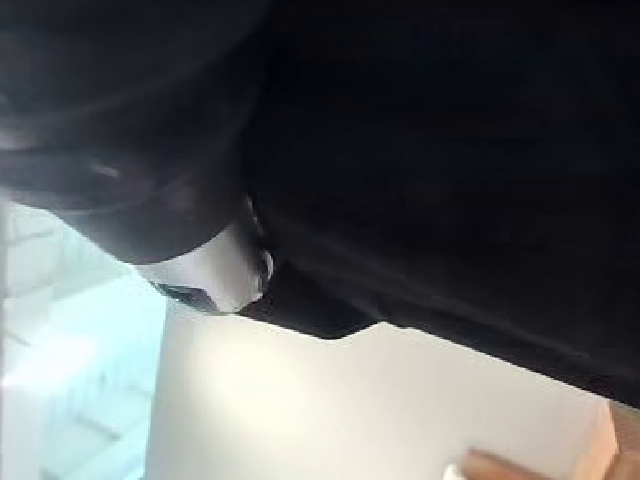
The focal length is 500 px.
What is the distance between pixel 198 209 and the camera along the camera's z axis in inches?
2.60

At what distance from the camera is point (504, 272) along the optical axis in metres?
0.075

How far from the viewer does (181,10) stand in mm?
49

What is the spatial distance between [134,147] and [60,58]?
1.2 cm

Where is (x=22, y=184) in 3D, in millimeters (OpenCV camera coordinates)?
(-34, -6, 55)

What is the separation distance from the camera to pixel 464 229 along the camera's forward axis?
75mm

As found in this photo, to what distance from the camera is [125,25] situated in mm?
46

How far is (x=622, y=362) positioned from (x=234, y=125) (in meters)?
0.067

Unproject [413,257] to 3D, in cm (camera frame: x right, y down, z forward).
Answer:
(1.4, 0.3, 7.6)

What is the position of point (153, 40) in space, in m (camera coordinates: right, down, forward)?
(-0.016, -0.020, 0.048)

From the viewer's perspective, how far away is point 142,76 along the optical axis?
4.9 cm

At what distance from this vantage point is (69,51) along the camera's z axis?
1.76 inches

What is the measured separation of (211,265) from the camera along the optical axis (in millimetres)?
75

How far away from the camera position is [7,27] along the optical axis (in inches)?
1.66
